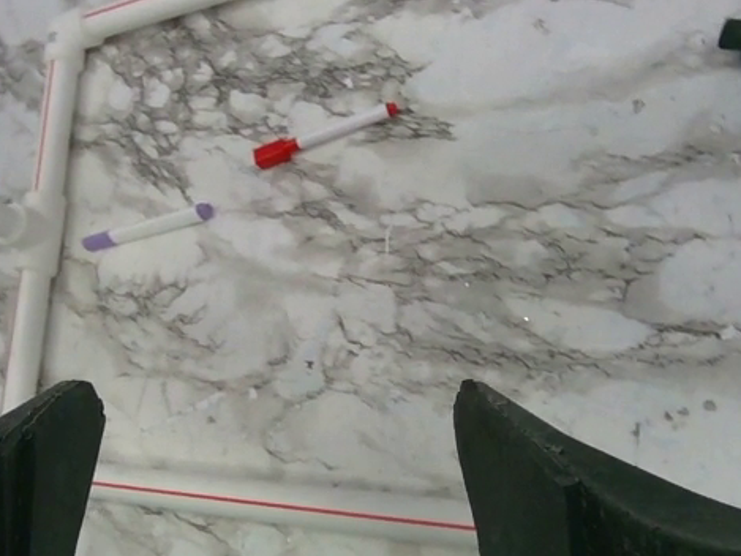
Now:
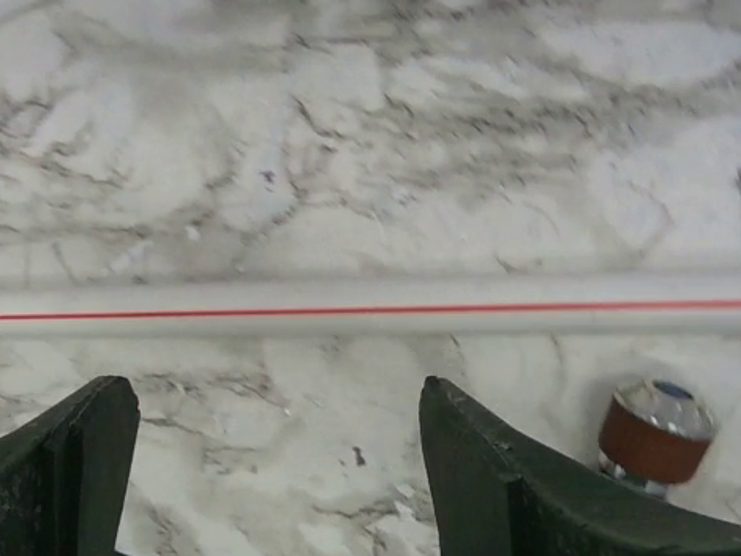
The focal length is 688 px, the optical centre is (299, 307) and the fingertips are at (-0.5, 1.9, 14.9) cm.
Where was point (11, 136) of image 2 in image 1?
[155, 304]
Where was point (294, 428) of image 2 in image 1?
[291, 554]
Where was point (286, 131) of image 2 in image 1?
[327, 335]
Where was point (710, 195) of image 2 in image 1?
[613, 437]
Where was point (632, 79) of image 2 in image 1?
[565, 343]
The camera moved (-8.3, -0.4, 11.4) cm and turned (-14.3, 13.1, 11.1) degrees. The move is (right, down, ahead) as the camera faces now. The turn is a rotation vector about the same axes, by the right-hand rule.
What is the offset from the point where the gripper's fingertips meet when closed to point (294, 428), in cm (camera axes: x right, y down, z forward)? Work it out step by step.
Same point in image 1: (291, 554)
Lens distortion: small
Corrected for the turn = (291, 554) rotated by (14.3, -13.1, -11.1) degrees = (166, 388)
Parallax in x = 166 - 294 = -128 px
Pixels from centre = 166 - 299 = -133 px
Depth = (focal length * move right - pixels from centre * move ahead) / parallax = (688 * (-8.3) - (-133) * 11.4) / (-128) = (-5710.4 - (-1516.2)) / (-128) = -4194.2 / (-128) = 32.8 cm
Right of the camera = (x - centre x) * depth / focal length = (294 - 299) * 32.8 / 688 = -0.2 cm
Down from the camera = (y - centre y) * depth / focal length = (428 - 307) * 32.8 / 688 = 5.8 cm
Offset = (right, down, depth) - fingertips = (-0.2, 5.8, 32.8) - (-0.5, 1.9, 14.9) = (0.3, 3.9, 17.9) cm
Between the fingers? no
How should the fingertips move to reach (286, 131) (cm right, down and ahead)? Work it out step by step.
Same point in image 1: (327, 335)
Lens distortion: small
Corrected for the turn = (327, 335) rotated by (14.3, -13.1, -11.1) degrees = (155, 170)
Parallax in x = 155 - 286 = -131 px
Pixels from centre = 155 - 299 = -144 px
Depth = (focal length * move right - pixels from centre * move ahead) / parallax = (688 * (-8.3) - (-144) * 11.4) / (-131) = (-5710.4 - (-1641.6)) / (-131) = -4068.8 / (-131) = 31.1 cm
Right of the camera = (x - centre x) * depth / focal length = (286 - 299) * 31.1 / 688 = -0.6 cm
Down from the camera = (y - centre y) * depth / focal length = (131 - 307) * 31.1 / 688 = -8.0 cm
Offset = (right, down, depth) - fingertips = (-0.6, -8.0, 31.1) - (-0.5, 1.9, 14.9) = (-0.1, -9.9, 16.2) cm
Between the fingers? no
